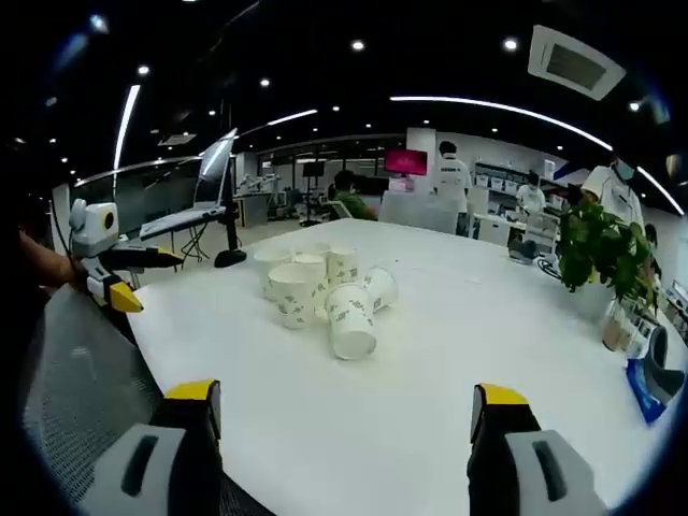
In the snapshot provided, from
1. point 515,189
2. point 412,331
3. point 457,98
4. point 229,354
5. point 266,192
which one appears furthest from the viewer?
point 266,192

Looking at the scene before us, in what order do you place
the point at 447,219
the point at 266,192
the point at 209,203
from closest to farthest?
1. the point at 209,203
2. the point at 447,219
3. the point at 266,192

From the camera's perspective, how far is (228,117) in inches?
22.49

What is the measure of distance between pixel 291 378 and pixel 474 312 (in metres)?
0.35

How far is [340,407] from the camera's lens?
8.20 inches

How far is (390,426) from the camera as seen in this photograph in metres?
0.18

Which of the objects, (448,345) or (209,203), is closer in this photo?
(448,345)

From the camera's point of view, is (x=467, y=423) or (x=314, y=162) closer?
(x=467, y=423)

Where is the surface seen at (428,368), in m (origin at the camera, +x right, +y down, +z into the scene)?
(0.107, 0.118, 0.261)

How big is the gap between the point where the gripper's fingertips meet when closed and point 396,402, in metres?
0.13

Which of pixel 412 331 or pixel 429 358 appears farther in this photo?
pixel 412 331

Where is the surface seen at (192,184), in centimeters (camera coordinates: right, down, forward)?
(-393.5, -239.1, 456.7)

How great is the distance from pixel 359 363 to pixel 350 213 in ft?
6.54

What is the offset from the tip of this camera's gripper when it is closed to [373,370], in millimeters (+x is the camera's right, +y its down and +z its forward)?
(24, 60, 133)

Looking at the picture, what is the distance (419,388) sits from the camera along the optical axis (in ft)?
0.75

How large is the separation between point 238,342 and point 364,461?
0.773 ft

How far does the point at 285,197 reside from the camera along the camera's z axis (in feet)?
16.52

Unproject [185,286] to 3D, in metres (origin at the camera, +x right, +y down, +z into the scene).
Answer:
(-0.387, 0.025, 0.454)

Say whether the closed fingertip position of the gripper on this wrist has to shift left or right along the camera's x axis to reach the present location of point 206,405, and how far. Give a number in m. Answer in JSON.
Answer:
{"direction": "left", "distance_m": 0.065}

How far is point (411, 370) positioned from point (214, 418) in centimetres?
24.2

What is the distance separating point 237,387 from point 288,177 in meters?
5.78

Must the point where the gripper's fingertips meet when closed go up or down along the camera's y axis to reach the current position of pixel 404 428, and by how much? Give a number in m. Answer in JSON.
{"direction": "down", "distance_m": 0.095}

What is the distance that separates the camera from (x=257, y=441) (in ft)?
0.53

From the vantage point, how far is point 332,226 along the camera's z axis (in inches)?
43.38

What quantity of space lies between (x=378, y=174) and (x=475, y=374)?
5.44 m

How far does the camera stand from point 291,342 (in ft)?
1.01

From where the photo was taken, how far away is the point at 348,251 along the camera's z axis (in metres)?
0.43
